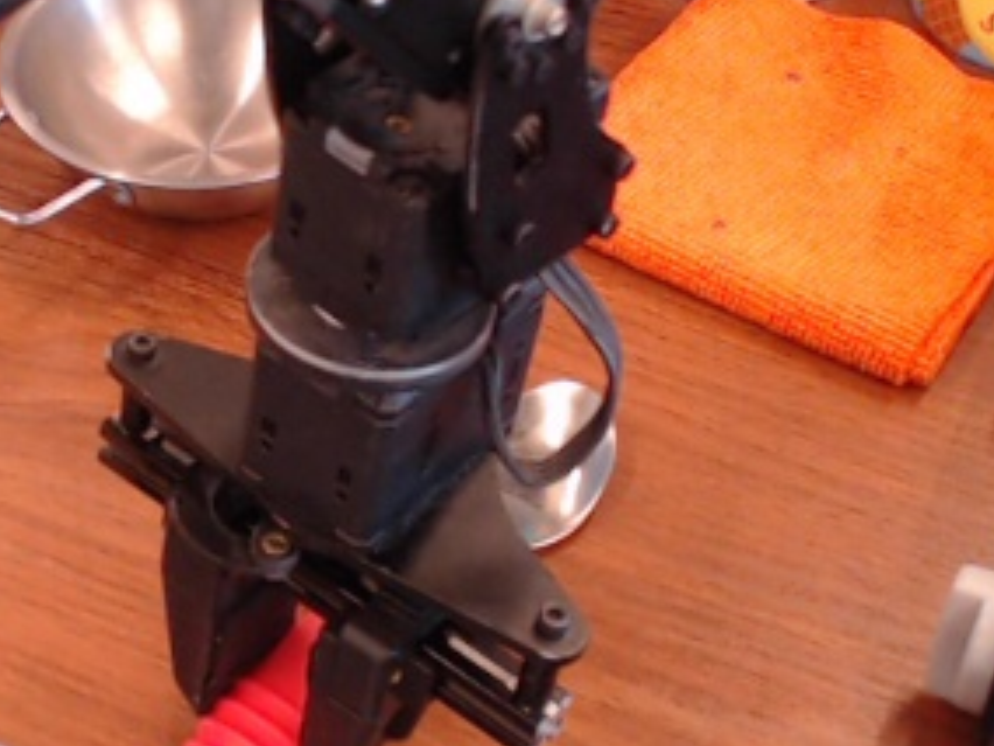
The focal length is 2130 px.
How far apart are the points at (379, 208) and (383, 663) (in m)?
0.090
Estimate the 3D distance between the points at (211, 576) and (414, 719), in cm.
5.3
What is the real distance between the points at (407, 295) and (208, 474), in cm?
7.9
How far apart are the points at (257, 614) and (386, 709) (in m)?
0.047
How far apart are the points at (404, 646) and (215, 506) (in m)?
0.044
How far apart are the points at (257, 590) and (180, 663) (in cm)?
2.1
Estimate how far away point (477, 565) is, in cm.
35.8
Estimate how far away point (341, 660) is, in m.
0.368
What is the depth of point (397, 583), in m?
0.354
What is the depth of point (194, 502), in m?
0.381
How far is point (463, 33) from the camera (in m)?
0.274
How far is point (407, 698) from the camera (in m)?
0.372
